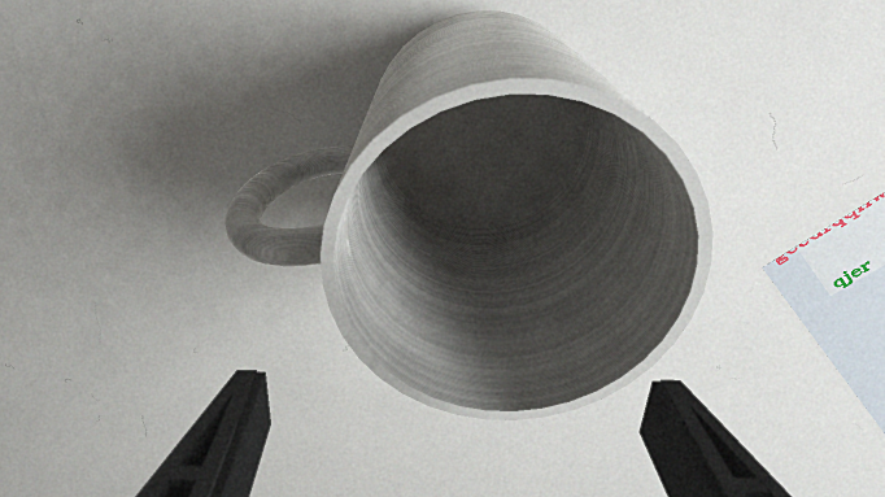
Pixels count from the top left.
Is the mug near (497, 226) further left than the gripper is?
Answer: No
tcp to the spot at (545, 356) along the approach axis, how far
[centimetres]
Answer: About 4.7 cm
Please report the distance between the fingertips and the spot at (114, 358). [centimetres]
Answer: About 23.7 cm
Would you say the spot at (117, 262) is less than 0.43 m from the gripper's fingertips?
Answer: Yes
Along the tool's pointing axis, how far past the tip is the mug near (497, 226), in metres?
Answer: About 0.136 m
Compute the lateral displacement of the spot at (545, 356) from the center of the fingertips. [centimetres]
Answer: 2.8 cm to the right
